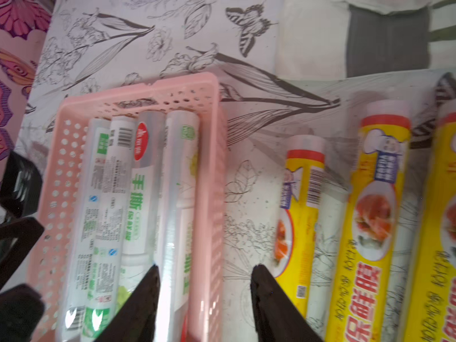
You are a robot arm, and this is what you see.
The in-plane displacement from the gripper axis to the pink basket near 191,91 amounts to 2.1 cm to the left and 6.0 cm up.
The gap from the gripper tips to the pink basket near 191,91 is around 19.6 cm.
